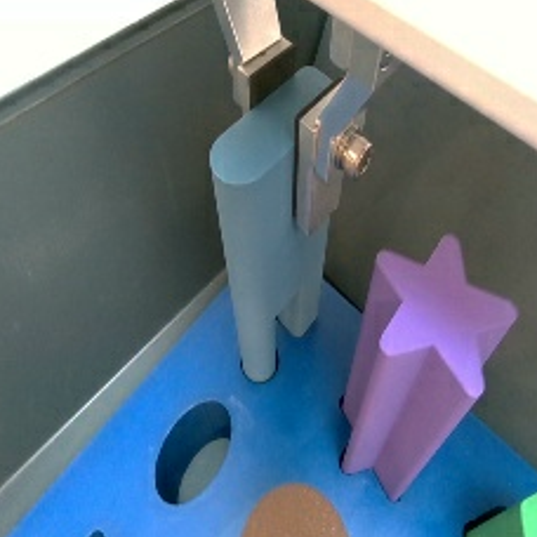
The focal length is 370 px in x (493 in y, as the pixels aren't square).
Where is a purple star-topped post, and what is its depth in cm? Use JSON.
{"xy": [427, 335], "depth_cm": 10.9}
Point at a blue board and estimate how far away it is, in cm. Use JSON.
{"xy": [290, 427], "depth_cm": 19.8}
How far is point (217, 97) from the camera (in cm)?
26.0
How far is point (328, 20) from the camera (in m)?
0.290
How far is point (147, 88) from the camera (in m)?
0.227
